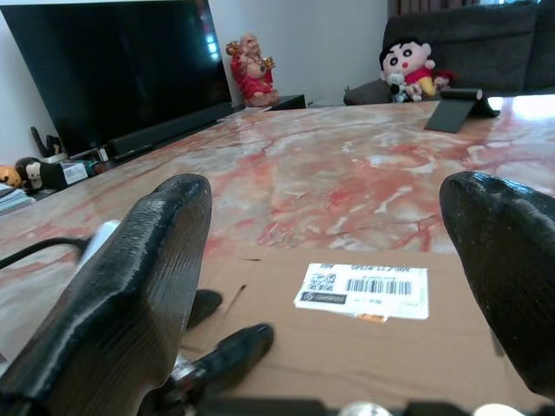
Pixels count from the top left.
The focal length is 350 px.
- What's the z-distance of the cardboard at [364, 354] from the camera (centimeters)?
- 22.2cm
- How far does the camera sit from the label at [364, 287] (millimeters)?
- 279mm
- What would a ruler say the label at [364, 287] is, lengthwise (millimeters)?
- 100mm
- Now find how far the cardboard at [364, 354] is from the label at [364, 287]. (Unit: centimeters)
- 6.6cm
